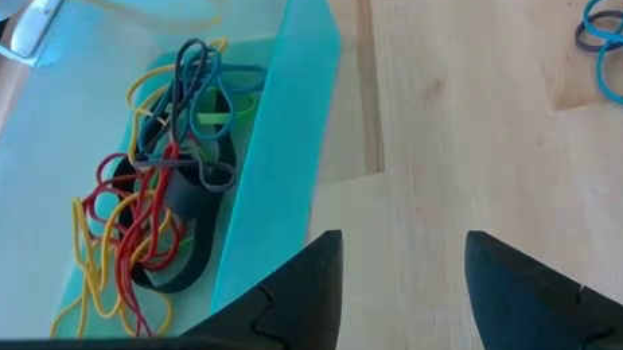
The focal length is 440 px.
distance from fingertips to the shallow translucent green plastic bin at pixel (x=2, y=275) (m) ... 0.33
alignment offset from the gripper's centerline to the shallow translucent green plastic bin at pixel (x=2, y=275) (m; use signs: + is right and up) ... -0.27, -0.12
